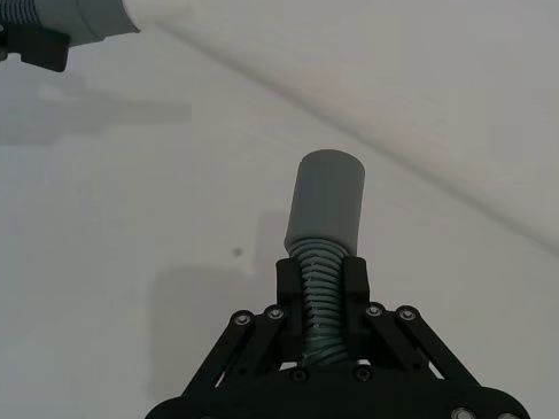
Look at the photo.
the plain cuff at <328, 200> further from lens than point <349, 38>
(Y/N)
N
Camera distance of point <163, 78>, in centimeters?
33.7 cm
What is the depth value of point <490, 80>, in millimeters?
321 mm
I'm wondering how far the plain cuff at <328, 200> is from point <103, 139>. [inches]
6.7 in
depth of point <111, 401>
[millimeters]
188 mm
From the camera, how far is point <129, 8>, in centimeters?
18.9 cm
